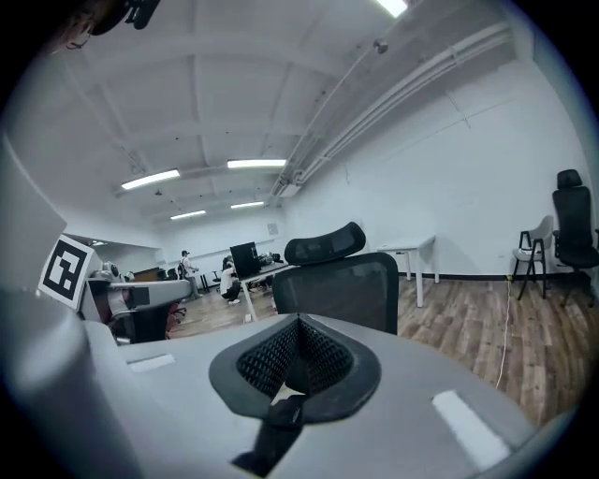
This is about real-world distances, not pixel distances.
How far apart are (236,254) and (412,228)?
2884 mm

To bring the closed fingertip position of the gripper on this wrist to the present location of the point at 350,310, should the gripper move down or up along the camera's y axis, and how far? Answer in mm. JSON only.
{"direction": "down", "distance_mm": 216}

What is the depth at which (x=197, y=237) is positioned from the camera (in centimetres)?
479.1

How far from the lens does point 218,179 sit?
3774mm

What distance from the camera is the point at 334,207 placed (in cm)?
363.5

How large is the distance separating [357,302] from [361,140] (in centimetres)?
321.2

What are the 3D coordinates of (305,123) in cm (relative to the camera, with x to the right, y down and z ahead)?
(15.3, -271.0, 272.7)

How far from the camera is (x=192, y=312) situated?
9.481ft

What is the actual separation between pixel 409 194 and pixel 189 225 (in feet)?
22.059

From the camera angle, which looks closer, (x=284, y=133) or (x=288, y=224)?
(x=284, y=133)

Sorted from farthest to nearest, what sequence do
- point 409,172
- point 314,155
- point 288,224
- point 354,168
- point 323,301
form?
point 288,224 > point 314,155 > point 354,168 > point 409,172 > point 323,301

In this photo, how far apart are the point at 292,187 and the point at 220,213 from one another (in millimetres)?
3035

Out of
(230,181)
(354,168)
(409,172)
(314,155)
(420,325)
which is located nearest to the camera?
(420,325)

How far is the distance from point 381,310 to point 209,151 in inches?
159.64

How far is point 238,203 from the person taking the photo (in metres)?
5.209

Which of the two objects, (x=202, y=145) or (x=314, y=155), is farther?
(x=314, y=155)

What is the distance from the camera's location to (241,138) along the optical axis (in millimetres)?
2694

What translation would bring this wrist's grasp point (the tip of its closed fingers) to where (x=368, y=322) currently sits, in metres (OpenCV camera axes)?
(0.264, 0.249, 0.347)

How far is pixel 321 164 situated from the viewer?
3.214 metres

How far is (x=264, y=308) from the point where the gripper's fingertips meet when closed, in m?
2.797

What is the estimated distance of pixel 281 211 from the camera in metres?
5.980

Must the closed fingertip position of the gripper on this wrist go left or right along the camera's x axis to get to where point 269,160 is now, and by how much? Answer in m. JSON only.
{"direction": "left", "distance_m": 0.627}

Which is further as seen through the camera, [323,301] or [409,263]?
[409,263]

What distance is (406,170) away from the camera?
1.875 metres

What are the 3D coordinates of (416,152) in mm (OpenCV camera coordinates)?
(1863, -1393, 1634)

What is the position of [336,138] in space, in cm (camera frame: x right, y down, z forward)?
(72.6, -198.1, 235.1)

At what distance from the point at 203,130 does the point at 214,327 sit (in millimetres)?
3720
